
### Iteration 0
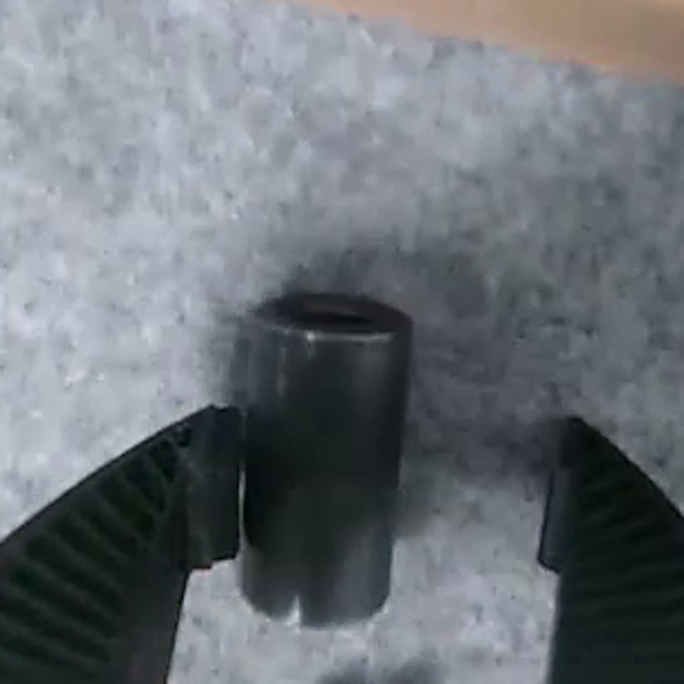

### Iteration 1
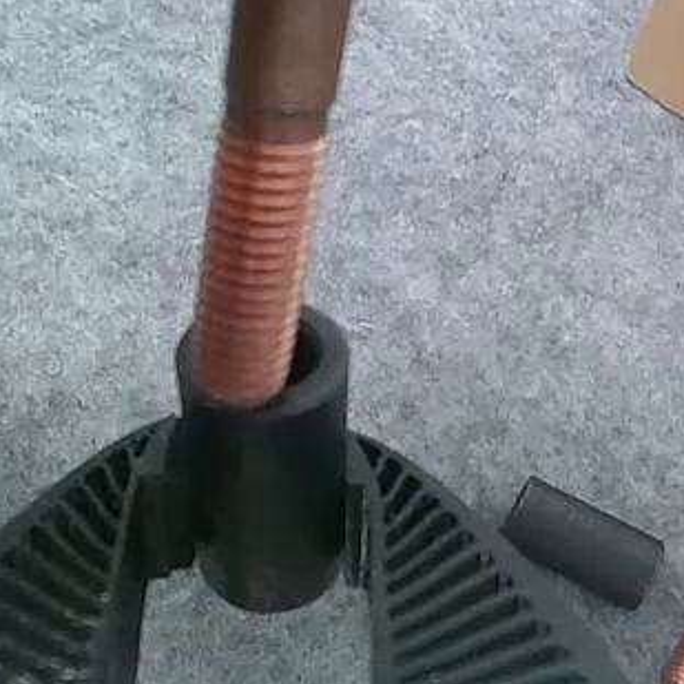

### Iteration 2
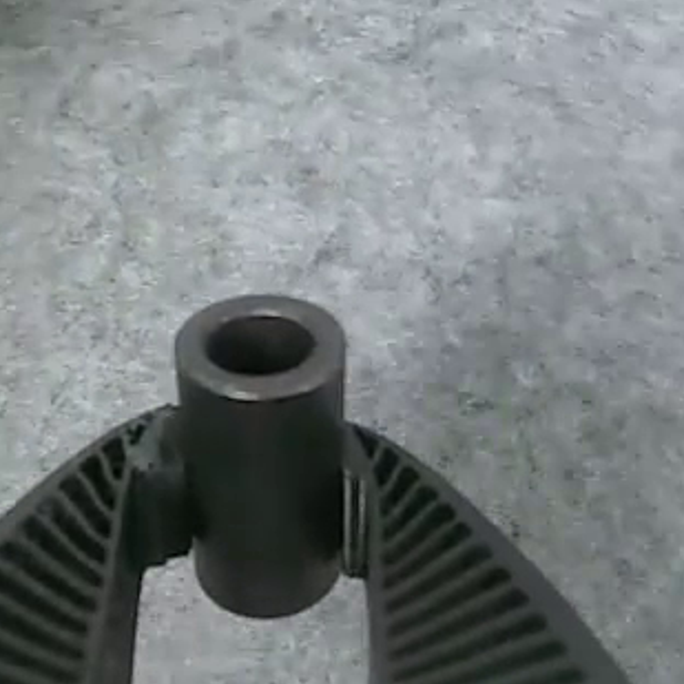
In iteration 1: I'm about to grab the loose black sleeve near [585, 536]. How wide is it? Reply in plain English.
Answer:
About 1.7 centimetres.
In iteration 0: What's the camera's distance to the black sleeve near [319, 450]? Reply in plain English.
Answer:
Estimated at 10.6 centimetres.
